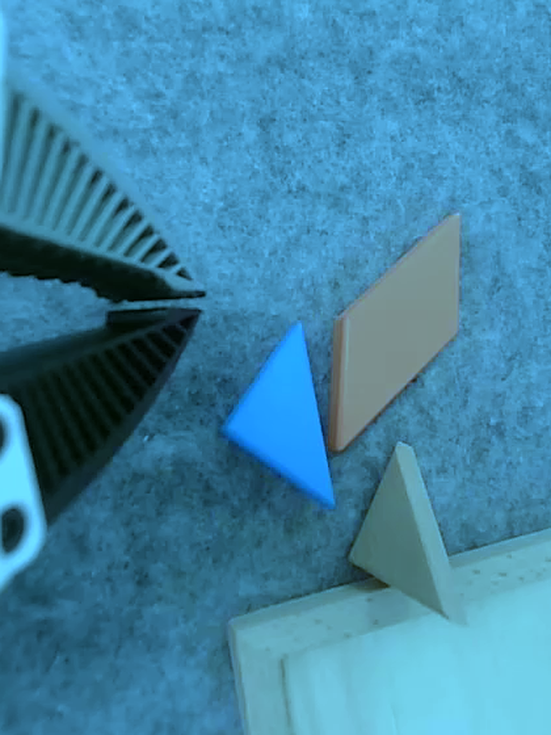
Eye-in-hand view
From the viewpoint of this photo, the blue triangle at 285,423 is 15 cm away.
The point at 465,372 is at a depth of 17 cm.
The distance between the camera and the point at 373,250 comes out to 17 cm.
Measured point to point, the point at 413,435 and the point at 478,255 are 6 cm apart.
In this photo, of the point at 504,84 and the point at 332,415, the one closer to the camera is the point at 332,415.
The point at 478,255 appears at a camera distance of 18 cm.
